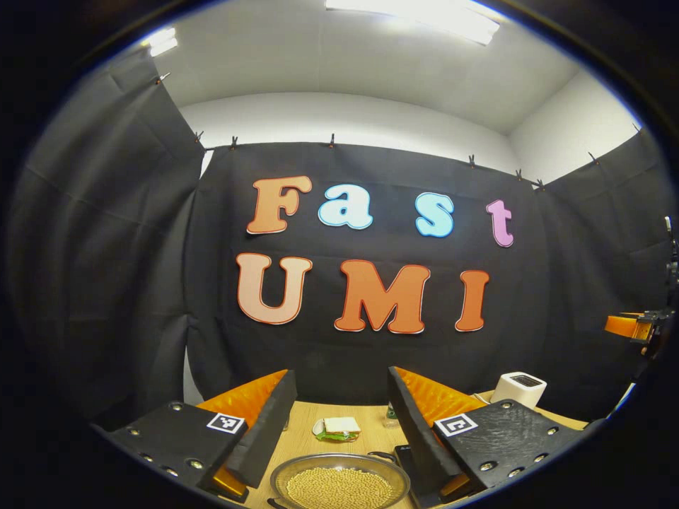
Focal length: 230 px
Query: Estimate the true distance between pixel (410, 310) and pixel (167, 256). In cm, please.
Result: 103.1 cm
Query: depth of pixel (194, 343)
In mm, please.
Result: 763 mm
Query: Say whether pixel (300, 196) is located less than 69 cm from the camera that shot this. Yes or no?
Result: no
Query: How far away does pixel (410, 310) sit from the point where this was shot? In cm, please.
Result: 81.4 cm
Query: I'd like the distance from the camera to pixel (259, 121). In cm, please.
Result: 140.5 cm
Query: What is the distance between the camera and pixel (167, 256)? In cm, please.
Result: 75.3 cm
